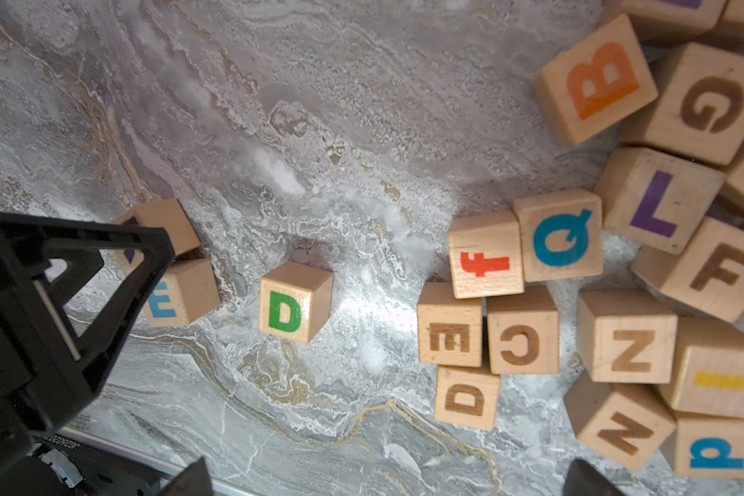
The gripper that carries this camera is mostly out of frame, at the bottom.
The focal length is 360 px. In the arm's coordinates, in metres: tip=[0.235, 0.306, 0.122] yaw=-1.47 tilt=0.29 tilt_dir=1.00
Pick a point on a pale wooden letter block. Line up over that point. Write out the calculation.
Pale wooden letter block: at (622, 422)
Where the gripper would land: (424, 341)
Error right in the image ≈ 0.090 m
Error up in the image ≈ -0.027 m
Image right, in the arm's axes = (cos(yaw), sin(yaw)) = (cos(-1.47), sin(-1.47)) = (0.101, -0.995)
Image up, in the arm's axes = (-sin(yaw), cos(yaw)) = (0.995, 0.101)
Move = error right × image right + error up × image up = 0.090 × (0.101, -0.995) + (-0.027) × (0.995, 0.101) = (-0.018, -0.092) m
Goal = tip + move = (0.235, 0.306) + (-0.018, -0.092) = (0.217, 0.214) m
Distance to move = √((-0.018)² + (-0.092)²) = 0.094 m
Lined up before the move (within 0.02 m)? 0.094 ≥ 0.02, so no
